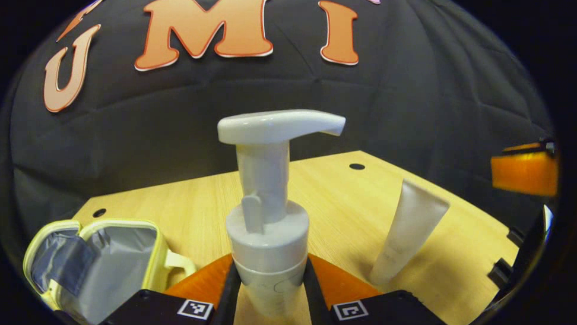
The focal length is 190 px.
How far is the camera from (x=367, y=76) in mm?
622

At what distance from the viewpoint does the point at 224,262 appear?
4.54 inches

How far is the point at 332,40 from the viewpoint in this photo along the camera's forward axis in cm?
50.4

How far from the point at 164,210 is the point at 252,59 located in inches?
20.80

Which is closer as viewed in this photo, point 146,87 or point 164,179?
point 146,87

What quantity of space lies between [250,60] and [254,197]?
0.51 metres

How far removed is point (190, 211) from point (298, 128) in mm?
445

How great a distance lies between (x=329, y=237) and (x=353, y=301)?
0.955 feet

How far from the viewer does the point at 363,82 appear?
0.62m

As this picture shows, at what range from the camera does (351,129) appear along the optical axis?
700mm

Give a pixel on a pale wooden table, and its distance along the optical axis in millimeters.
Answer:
(345,209), 423 millimeters

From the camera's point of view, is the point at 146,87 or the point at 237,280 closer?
the point at 237,280

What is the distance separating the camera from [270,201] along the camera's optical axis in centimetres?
9.0

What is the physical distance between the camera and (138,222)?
0.795 ft

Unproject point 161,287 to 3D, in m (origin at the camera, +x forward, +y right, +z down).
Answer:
(0.159, -0.170, 0.189)

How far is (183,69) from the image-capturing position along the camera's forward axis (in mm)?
381

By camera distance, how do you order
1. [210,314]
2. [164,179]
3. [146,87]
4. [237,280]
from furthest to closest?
[164,179] → [146,87] → [237,280] → [210,314]

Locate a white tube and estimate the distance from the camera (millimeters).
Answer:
(407, 229), 167 millimeters

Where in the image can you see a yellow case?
(98,265)

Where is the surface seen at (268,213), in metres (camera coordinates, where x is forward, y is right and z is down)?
(0.092, -0.010, 0.029)
